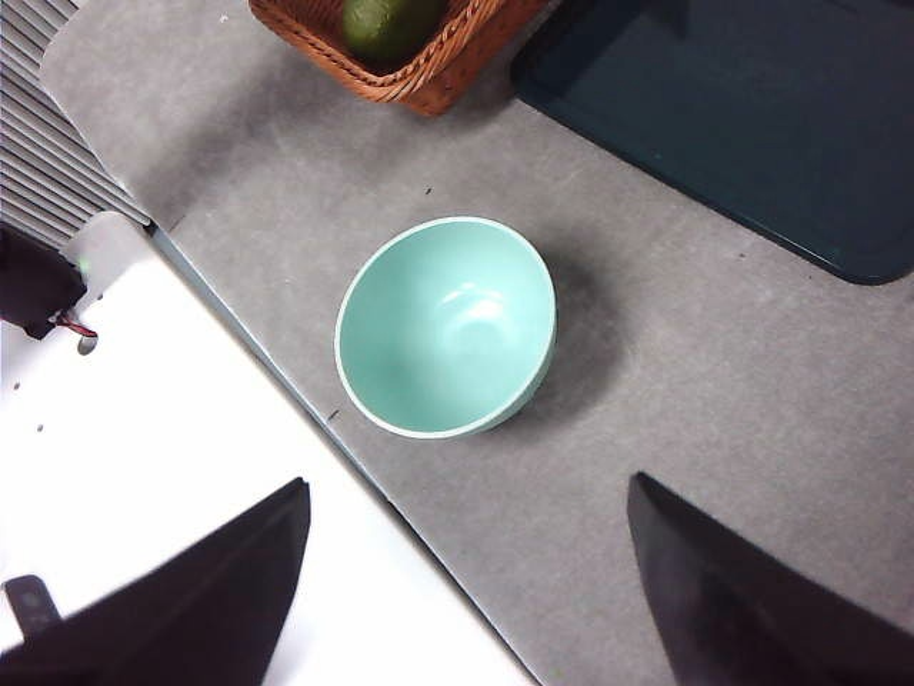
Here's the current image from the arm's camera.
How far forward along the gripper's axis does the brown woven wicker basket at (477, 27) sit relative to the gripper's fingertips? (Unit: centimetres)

Around 31.6 centimetres forward.

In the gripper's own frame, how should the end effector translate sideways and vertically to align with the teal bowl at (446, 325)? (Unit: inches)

Move the gripper 0.5 inches to the left and 2.3 inches down.

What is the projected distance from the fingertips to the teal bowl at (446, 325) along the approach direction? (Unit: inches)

Roughly 10.1 inches ahead of the tips.

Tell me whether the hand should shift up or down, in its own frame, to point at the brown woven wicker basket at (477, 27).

The gripper should go up.

